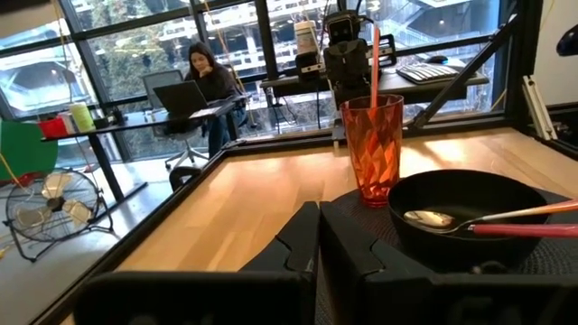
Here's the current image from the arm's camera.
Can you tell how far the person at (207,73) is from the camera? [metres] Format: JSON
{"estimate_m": 2.63}
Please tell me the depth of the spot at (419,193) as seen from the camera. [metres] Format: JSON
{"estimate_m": 0.38}
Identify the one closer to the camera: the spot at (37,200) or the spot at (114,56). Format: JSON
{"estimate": "spot at (37,200)"}
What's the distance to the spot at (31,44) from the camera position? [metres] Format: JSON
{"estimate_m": 3.36}
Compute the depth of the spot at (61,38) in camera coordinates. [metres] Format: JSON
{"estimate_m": 3.25}
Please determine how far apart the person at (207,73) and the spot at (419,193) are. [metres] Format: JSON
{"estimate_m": 2.58}
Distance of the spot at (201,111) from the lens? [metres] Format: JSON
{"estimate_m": 2.15}
